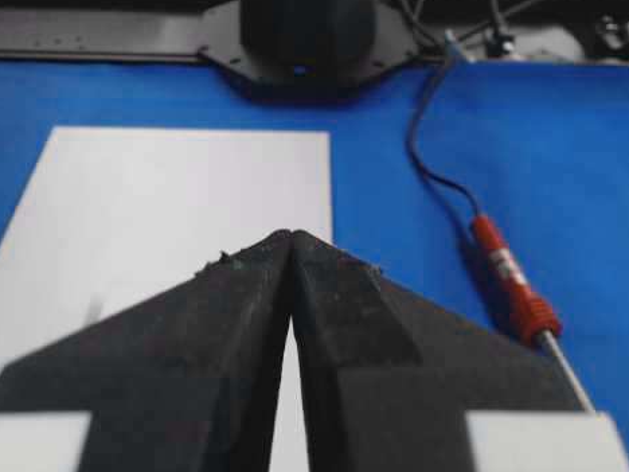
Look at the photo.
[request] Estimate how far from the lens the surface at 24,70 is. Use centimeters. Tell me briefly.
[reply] Depth: 76.3 centimeters.
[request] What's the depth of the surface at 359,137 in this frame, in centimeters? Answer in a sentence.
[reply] The surface at 359,137 sits about 68.2 centimeters away.
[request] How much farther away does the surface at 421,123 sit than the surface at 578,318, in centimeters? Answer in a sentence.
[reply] My estimate is 19.0 centimeters.
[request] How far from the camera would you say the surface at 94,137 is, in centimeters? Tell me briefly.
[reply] Close to 66.6 centimeters.
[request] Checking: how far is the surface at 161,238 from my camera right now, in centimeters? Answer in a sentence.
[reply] It's about 56.0 centimeters away.
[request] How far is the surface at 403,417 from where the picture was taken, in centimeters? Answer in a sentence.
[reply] I'd estimate 7.1 centimeters.
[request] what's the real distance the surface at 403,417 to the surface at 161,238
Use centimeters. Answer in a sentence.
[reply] I get 50.1 centimeters.
